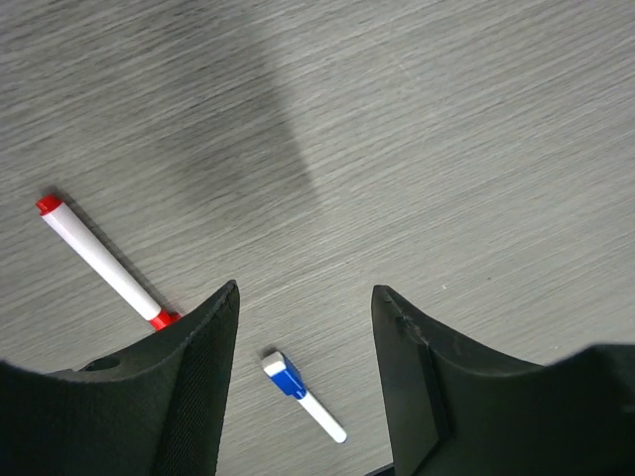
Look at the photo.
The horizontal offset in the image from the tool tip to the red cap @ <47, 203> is 10.6 centimetres left.
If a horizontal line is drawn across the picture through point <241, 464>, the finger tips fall above it.
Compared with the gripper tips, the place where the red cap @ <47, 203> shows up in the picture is higher.
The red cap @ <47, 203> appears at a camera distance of 15.5 centimetres.
